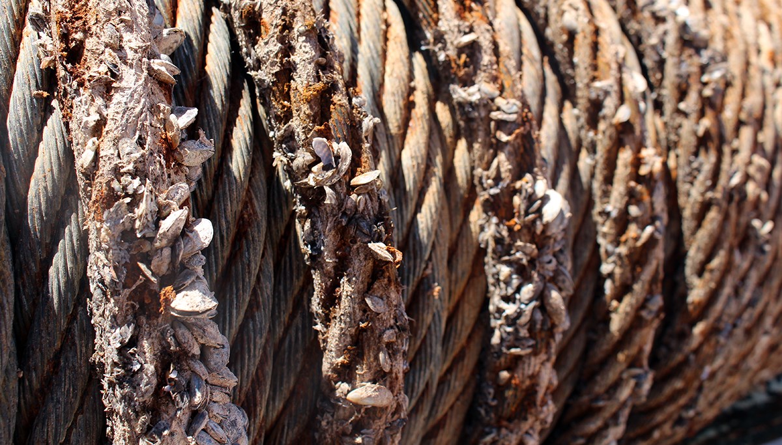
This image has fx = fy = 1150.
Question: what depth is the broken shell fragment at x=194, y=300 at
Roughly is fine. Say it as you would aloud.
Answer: Fifty-one centimetres.

